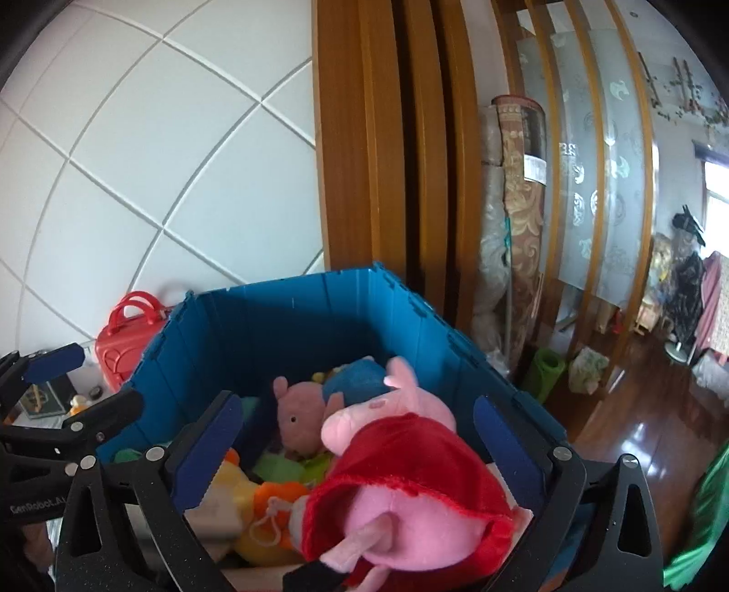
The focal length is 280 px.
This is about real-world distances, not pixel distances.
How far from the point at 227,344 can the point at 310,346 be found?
0.555 ft

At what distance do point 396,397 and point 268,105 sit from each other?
0.70 m

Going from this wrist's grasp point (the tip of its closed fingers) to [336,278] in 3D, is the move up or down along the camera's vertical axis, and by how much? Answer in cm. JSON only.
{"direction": "up", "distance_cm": 9.6}

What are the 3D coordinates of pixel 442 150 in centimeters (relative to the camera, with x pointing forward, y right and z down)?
(61.3, 21.3, -40.9)

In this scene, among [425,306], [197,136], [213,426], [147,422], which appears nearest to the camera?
[213,426]

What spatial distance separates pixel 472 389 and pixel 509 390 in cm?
5.1

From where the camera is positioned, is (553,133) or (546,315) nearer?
(553,133)

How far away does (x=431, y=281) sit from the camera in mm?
759

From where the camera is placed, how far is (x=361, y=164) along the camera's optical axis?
1.938ft

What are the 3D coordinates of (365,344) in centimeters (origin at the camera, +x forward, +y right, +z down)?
(58.1, 1.3, 7.2)

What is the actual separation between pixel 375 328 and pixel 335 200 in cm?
30.3

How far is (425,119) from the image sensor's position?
1.849 feet

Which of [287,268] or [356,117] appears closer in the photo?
[356,117]

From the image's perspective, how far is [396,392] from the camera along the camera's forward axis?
0.22 meters

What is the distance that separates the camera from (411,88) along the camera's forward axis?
0.54 meters

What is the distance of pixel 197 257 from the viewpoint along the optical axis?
2.013 ft

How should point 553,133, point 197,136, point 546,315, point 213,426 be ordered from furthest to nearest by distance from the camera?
1. point 546,315
2. point 553,133
3. point 197,136
4. point 213,426

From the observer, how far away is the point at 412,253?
72.7cm

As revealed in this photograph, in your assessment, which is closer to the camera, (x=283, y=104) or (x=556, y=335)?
(x=283, y=104)

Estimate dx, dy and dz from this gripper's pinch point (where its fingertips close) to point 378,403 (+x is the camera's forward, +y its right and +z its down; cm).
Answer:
(8.4, 1.5, 3.7)

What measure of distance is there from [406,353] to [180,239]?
58.9 cm

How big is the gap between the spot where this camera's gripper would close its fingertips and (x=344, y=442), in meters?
0.10

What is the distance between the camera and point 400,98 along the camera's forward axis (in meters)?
0.52

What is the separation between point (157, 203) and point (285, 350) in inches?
19.03

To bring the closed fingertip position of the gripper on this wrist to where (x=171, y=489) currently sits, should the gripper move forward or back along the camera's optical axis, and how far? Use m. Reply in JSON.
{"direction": "back", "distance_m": 0.078}

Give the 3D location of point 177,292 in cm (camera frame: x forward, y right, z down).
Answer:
(62.0, -47.1, -4.7)

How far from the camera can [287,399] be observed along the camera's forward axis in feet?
1.20
